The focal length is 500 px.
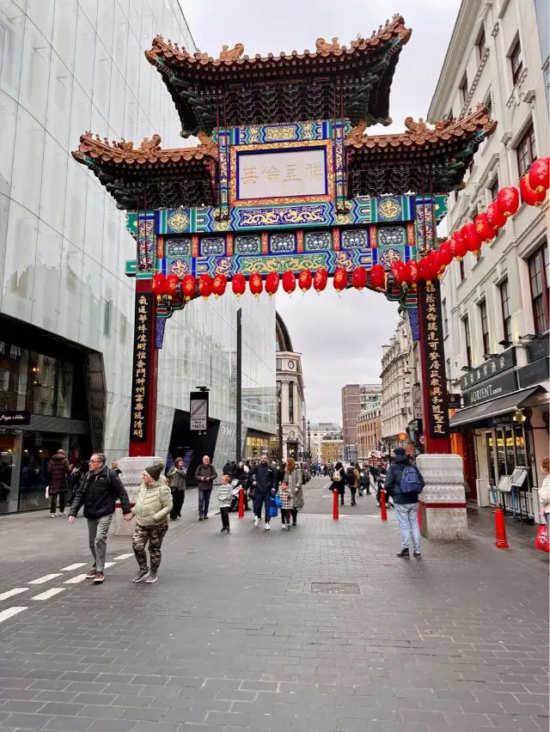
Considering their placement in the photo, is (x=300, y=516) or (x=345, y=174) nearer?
(x=345, y=174)

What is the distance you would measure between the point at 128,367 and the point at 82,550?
12.7m

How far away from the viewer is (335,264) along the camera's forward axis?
12.1m

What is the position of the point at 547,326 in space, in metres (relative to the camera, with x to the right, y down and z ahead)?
(6.80, -0.97, 12.35)

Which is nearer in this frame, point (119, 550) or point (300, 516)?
point (119, 550)

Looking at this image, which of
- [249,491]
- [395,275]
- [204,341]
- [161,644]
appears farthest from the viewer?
[204,341]

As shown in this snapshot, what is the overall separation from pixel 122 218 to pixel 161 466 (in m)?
16.7

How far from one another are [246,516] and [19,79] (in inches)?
583

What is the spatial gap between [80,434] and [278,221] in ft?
40.6

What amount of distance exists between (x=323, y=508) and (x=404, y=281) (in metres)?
10.4

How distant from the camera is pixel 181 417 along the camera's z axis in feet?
96.9

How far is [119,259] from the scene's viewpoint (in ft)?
70.5

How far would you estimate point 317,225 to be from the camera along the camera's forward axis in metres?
12.1

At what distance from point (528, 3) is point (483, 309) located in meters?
9.03

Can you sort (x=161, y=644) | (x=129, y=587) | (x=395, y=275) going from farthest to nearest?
(x=395, y=275)
(x=129, y=587)
(x=161, y=644)

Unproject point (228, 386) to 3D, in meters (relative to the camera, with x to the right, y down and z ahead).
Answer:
(-3.73, 1.61, 39.50)

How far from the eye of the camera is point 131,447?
12078 millimetres

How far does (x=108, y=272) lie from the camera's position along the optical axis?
20.4m

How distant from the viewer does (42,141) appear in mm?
15930

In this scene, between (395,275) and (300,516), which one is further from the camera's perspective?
(300,516)

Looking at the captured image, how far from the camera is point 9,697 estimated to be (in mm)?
3912

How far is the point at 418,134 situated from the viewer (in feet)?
37.7

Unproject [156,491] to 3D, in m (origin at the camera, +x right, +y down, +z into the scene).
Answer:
(-1.78, 1.89, 7.45)
